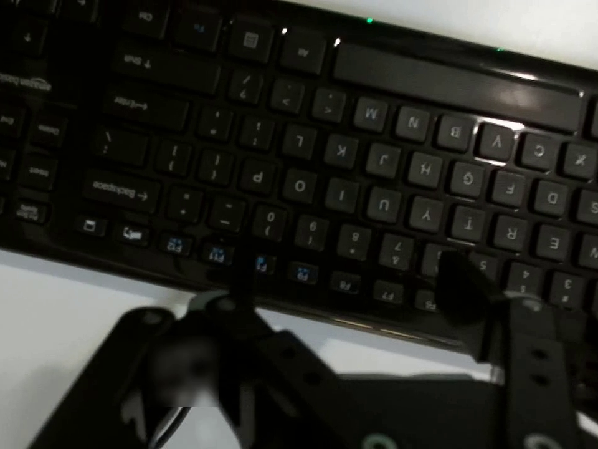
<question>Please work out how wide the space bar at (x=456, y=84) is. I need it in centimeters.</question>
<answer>Approximately 1.7 centimeters</answer>
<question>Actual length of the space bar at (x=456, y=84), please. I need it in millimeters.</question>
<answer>Approximately 111 millimeters</answer>
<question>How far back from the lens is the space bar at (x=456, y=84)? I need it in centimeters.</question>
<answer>Approximately 20.2 centimeters</answer>
